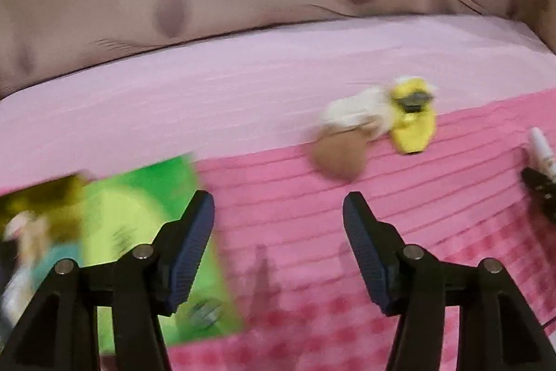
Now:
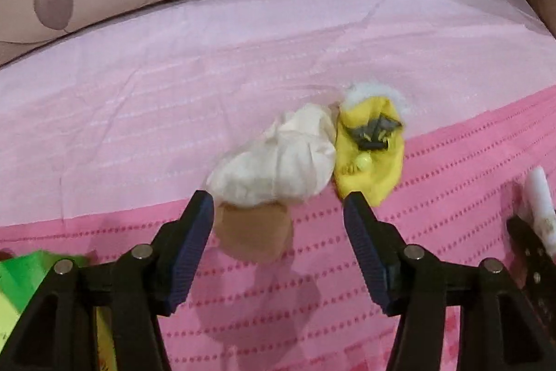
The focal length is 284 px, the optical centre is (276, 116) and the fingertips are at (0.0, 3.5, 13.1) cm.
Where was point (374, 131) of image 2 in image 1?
[414, 100]
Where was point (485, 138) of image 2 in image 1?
[496, 117]
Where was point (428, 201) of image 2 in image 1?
[455, 154]
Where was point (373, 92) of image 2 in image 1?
[411, 77]
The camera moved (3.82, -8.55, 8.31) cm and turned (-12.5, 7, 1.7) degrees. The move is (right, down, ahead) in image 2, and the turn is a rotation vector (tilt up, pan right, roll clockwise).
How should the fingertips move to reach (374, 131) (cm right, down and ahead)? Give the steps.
In image 1: (414, 100)
Lens distortion: large, but it mostly cancels out here
Corrected for the turn = (414, 100) rotated by (12.5, -7, -1.7) degrees = (376, 35)
Parallax in y = 35 - 131 = -96 px
Pixels from centre = 35 - 116 = -81 px
Depth = (focal length · move down - pixels from centre · move ahead) / parallax = (284 · (-8.55) - (-81) · 8.31) / (-96) = (-2428.2 - (-673.11)) / (-96) = -1755.09 / (-96) = 18.3 cm
Right of the camera ≈ 6.6 cm
Down from the camera ≈ 1.0 cm
From the fingertips = (right, down, depth) - fingertips = (6.6, 1.0, 18.3) - (0.0, 3.5, 13.1) = (6.6, -2.5, 5.2) cm
Would closing now pinch that exact spot? no
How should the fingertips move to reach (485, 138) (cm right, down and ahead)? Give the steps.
In image 1: (496, 117)
Lens distortion: too large to triangulate
Depth ≈ 20.3 cm
Right of the camera ≈ 18.7 cm
Down from the camera ≈ 1.9 cm
From the fingertips = (right, down, depth) - fingertips = (18.7, 1.9, 20.3) - (0.0, 3.5, 13.1) = (18.7, -1.6, 7.2) cm
Would closing now pinch that exact spot? no
